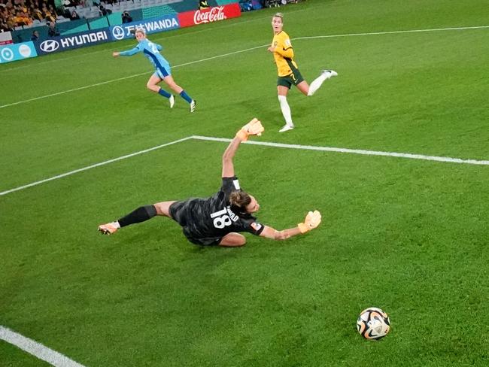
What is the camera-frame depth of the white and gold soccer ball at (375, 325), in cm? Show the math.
Edges: (356, 323), (390, 323)
Real size across the line of sight ≈ 30.3 cm
Size in pixels = 390 − 356 = 34 px
Focal length ≈ 600 px
Depth = focal length × real size ÷ size in pixels = 600 × 30.3 ÷ 34 = 534.7 cm
